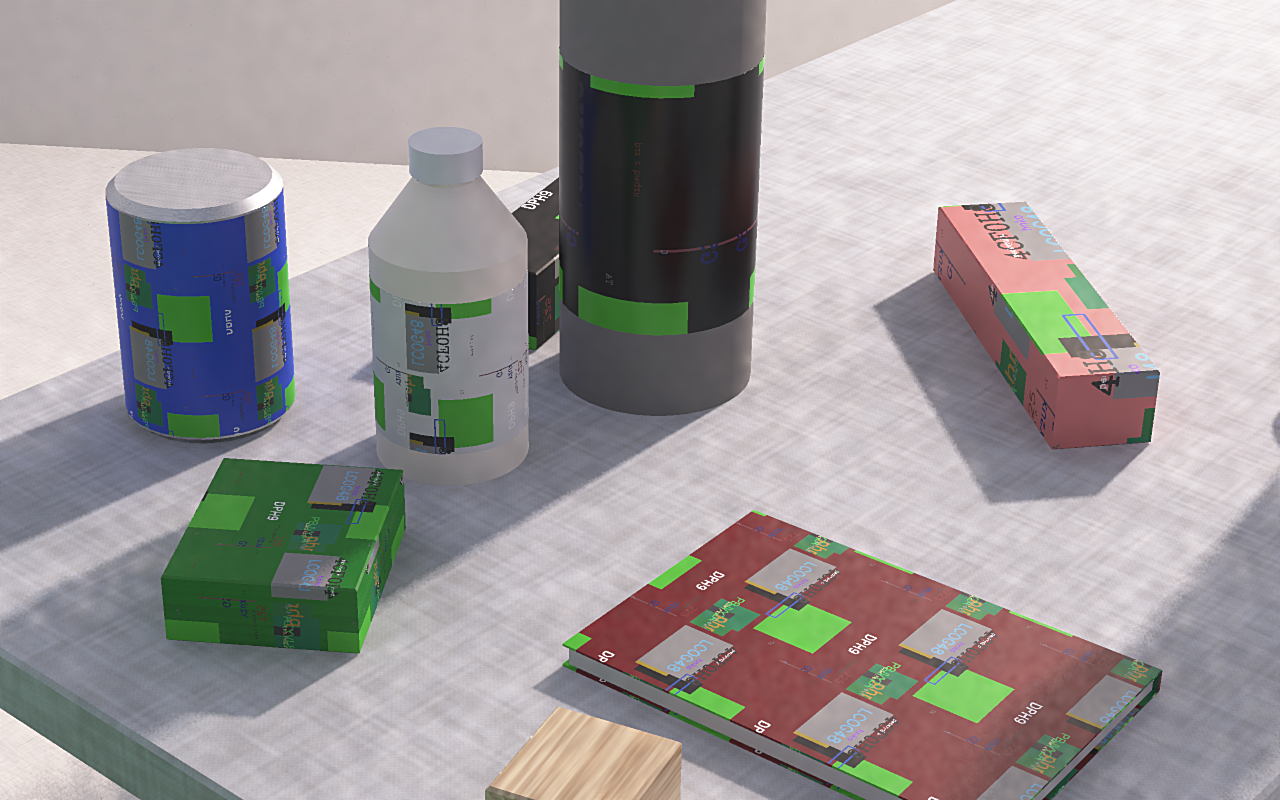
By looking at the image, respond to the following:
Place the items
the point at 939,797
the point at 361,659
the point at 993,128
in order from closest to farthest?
the point at 939,797 < the point at 361,659 < the point at 993,128

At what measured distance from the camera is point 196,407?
1.015 metres

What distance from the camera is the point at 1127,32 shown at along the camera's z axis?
1516mm

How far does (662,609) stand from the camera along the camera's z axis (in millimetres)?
901

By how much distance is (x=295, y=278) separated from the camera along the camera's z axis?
117.5 cm

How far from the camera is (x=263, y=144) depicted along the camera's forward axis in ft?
10.996

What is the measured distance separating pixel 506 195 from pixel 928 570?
413 mm

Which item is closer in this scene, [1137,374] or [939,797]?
[939,797]

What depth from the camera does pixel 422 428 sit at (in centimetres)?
98.8

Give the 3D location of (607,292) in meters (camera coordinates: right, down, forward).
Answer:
(-0.014, -0.047, 1.034)

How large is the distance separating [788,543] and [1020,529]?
102mm

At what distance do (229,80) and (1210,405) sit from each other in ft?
7.964

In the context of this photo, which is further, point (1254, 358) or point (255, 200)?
point (1254, 358)

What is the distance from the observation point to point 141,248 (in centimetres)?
98.5

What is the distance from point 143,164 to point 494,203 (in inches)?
6.34

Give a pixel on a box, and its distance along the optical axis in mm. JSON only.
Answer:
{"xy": [285, 556], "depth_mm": 894}

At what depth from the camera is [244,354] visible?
101.1 cm

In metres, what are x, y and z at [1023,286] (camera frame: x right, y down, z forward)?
(0.177, -0.052, 1.097)
